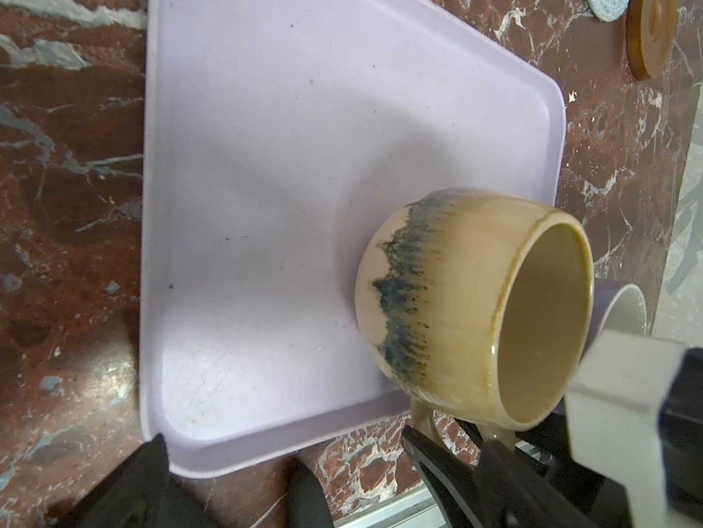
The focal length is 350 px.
<question>Is the robot's tool lined up with the cup @ (x=473, y=287), allowing 3 cm of error?</question>
<answer>No</answer>
<question>What planar nudge makes the fingers point straight at the tray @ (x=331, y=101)? Tell me briefly.</question>
<answer>Roughly 0.7 cm right and 7.6 cm up.</answer>
<question>What's the remaining forward stroke to the cup @ (x=473, y=287)? Tell me briefly.</question>
<answer>Estimated 4.7 cm.</answer>
<question>In the direction the gripper is pointing, how far off is the tray? Tell me briefly.</question>
<answer>Roughly 12.9 cm ahead of the tips.</answer>
